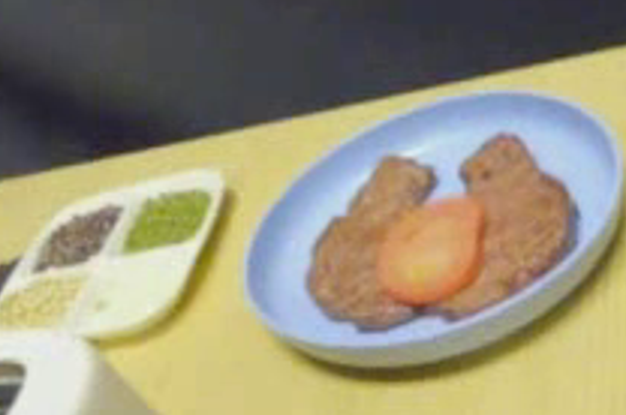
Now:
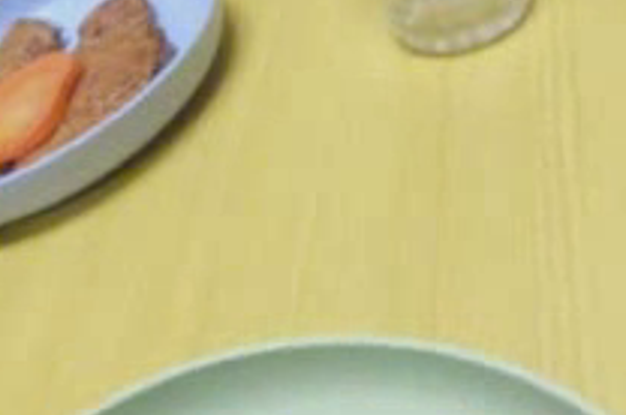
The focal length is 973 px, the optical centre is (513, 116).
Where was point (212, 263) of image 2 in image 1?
out of view
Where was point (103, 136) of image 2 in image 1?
[546, 287]
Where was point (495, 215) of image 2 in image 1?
out of view
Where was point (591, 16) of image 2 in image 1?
out of view
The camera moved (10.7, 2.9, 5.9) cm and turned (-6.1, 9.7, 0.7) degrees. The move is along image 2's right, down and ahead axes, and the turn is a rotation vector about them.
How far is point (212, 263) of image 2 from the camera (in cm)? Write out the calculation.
Same point in image 1: out of view, so can't triangulate
Estimated depth ≈ 32.8 cm
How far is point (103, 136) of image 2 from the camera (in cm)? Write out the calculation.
Same point in image 1: (546, 287)
Lens distortion: too large to triangulate
Estimated depth ≈ 35.9 cm
